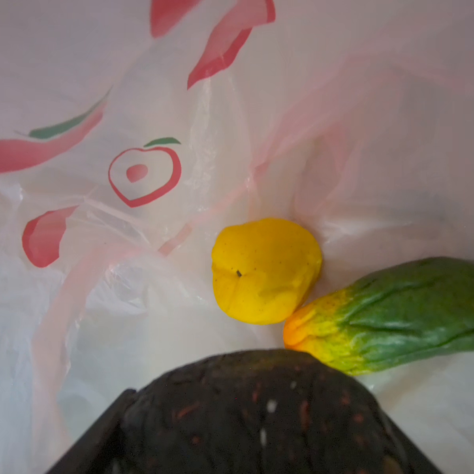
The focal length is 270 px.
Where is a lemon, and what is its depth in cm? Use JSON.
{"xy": [265, 271], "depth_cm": 17.4}
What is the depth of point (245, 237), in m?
0.183
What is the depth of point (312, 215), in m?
0.208
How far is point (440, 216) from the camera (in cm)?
14.8
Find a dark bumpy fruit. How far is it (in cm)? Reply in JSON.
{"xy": [252, 402], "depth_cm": 6.9}
